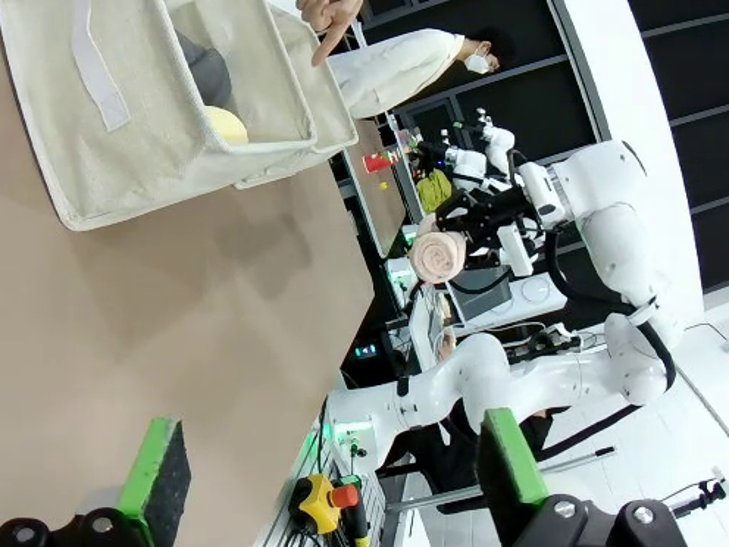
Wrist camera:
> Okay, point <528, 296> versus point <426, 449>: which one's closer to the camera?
point <426, 449>
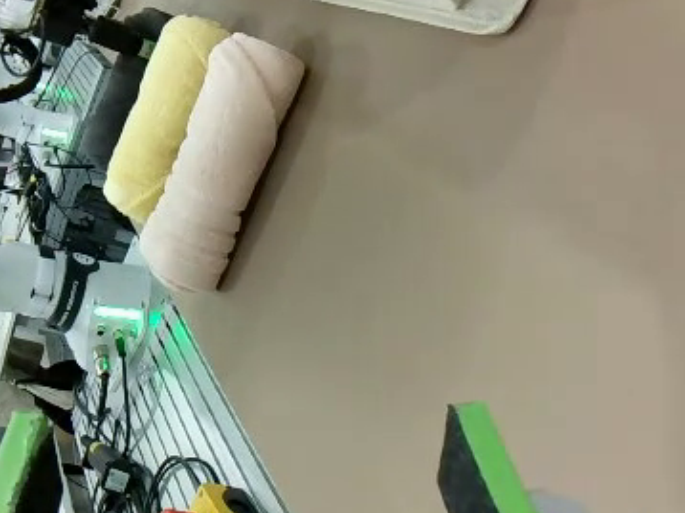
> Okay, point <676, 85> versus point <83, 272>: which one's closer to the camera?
point <676, 85>
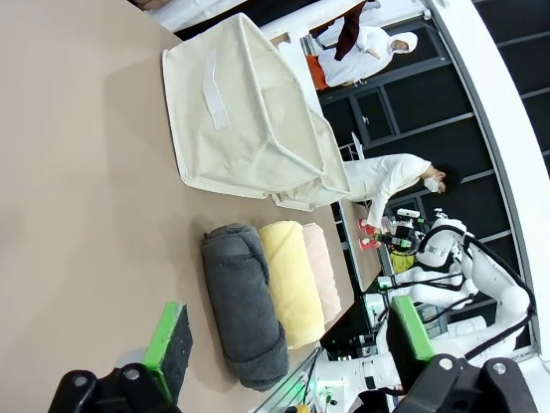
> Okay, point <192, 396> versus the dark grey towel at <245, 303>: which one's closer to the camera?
point <192, 396>
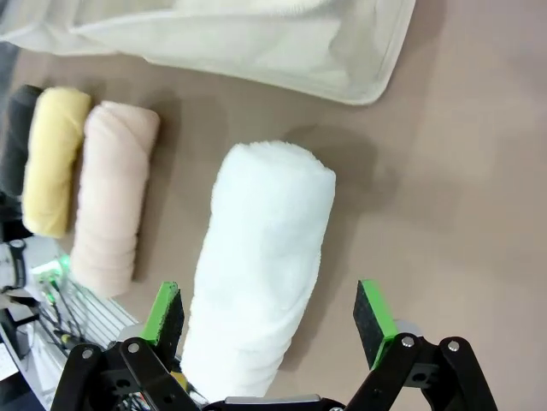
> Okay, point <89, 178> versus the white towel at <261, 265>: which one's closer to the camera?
white towel at <261, 265>
